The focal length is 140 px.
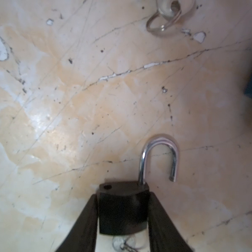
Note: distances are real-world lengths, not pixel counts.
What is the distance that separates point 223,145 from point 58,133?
0.361ft

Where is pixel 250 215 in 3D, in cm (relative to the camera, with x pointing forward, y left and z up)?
(11.0, -9.3, -6.2)

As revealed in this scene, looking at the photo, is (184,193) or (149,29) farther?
(184,193)

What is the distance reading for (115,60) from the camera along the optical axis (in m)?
0.084

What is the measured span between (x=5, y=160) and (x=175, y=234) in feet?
0.345

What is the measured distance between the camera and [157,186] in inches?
3.93

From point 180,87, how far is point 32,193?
11.7 centimetres

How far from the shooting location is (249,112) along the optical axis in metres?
0.096

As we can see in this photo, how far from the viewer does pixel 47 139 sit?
0.089 metres

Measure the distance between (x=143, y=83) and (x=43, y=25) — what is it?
0.066m

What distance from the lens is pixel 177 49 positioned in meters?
0.086

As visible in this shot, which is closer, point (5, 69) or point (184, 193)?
point (5, 69)

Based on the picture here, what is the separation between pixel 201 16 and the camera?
3.30 inches

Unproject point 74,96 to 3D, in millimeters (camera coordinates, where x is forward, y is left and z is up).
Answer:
(86, 32, 17)

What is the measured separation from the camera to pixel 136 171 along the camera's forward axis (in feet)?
0.318

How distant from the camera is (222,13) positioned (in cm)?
8.4
